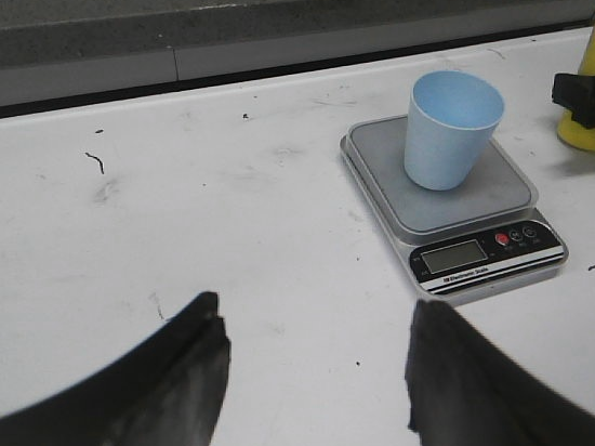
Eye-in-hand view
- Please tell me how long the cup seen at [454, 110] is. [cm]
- It's 10.1 cm long.
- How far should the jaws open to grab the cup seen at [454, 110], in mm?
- Probably around 67 mm.
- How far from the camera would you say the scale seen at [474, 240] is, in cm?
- Roughly 45.7 cm from the viewpoint.
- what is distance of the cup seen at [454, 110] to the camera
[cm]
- The camera is 45.9 cm from the cup seen at [454, 110].
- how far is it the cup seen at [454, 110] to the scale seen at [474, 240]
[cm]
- I'd say 11.3 cm.
